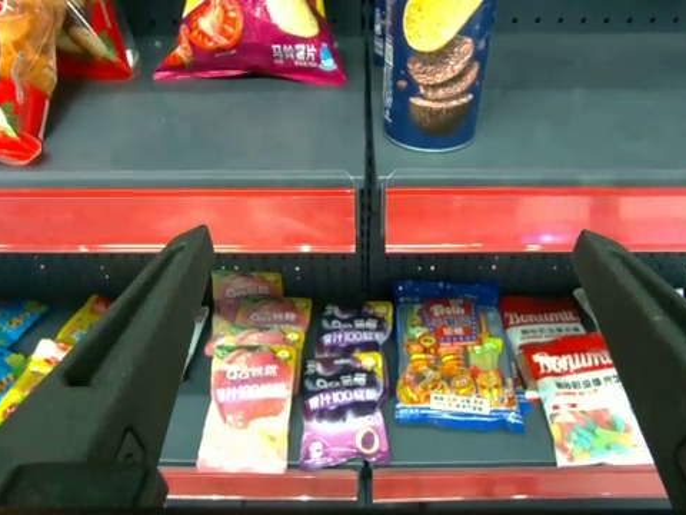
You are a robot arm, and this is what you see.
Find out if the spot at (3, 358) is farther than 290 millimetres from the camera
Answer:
yes
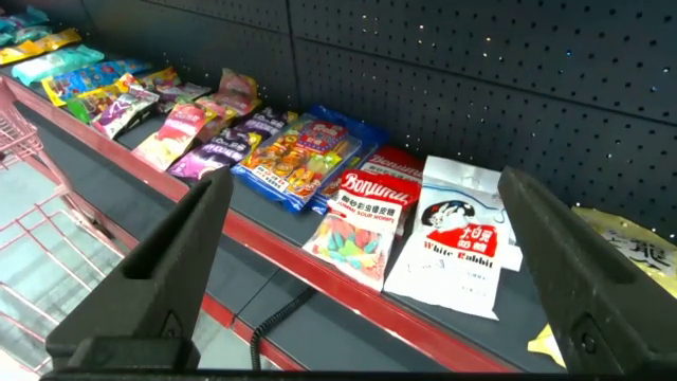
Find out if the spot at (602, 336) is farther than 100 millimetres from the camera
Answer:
no
